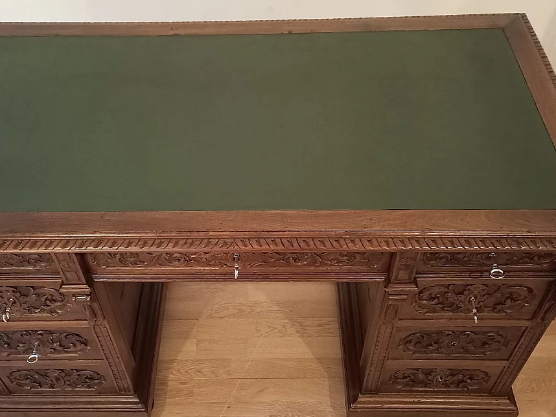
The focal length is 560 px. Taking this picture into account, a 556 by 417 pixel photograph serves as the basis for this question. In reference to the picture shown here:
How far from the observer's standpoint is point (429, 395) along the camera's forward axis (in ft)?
4.72

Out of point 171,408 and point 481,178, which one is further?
point 171,408

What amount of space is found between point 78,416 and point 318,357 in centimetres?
67

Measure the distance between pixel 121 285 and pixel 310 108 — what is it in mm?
640

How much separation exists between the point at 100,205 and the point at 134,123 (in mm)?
223

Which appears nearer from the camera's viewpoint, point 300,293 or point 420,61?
point 420,61

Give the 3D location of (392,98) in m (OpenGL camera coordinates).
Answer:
(0.24, 0.23, -1.20)

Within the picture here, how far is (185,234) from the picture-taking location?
0.96 meters

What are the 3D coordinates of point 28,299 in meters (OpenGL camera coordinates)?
(-0.51, -0.19, -1.13)

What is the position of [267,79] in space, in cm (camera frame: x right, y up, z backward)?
(-2, 28, -124)

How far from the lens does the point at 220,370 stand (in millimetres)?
1592

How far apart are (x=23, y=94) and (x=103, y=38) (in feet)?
0.80

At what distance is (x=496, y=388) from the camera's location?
1.42m

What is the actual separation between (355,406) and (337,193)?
0.69m

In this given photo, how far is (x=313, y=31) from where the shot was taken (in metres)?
1.33

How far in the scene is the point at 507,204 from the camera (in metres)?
1.00

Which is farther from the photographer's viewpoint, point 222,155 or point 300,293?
point 300,293

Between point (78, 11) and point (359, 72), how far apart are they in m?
0.98

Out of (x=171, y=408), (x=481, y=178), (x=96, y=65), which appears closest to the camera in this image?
(x=481, y=178)

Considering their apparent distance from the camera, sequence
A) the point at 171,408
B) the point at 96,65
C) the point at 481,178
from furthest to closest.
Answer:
1. the point at 171,408
2. the point at 96,65
3. the point at 481,178

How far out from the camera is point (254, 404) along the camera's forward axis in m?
1.53

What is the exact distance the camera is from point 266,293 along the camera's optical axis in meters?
1.77

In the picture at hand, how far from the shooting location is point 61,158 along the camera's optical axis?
1075 mm
